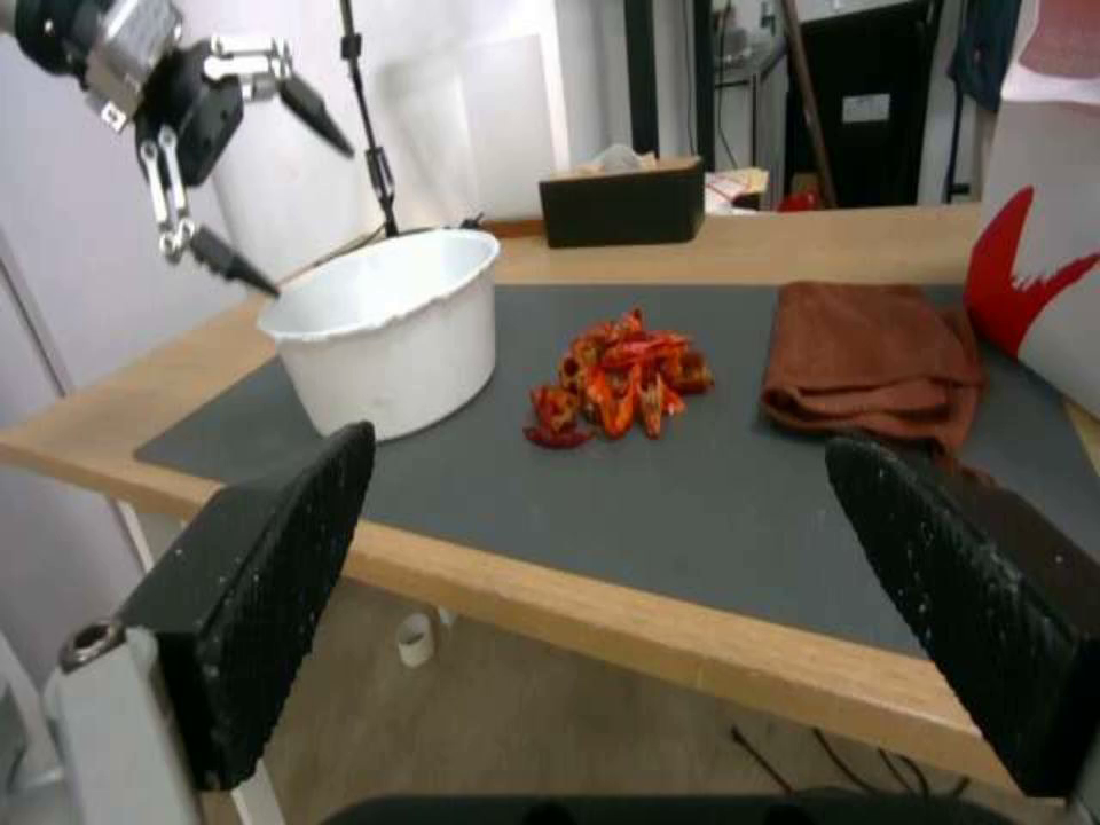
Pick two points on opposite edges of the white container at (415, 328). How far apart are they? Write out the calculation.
Actual span ~ 18.9 cm
Opposite edges: (291, 378), (493, 297)
Apparent span = sqrt((493 - 291)**2 + (378 - 297)**2) = 218 px
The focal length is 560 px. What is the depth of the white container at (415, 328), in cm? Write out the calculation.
Depth = focal length * actual span / apparent span = 560 * 18.9 / 218 = 48.6 cm
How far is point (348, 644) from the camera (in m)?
1.423
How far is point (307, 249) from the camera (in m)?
1.226
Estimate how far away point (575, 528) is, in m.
0.374
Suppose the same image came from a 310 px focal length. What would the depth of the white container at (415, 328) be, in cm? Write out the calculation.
Depth = focal length * actual span / apparent span = 310 * 18.9 / 218 = 26.9 cm
